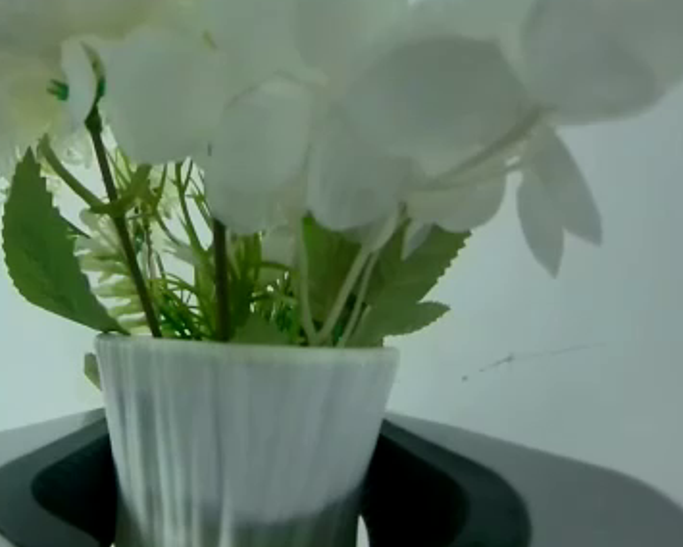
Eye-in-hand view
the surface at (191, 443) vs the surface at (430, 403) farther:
the surface at (430, 403)
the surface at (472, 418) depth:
21 cm
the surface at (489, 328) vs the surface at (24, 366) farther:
the surface at (24, 366)
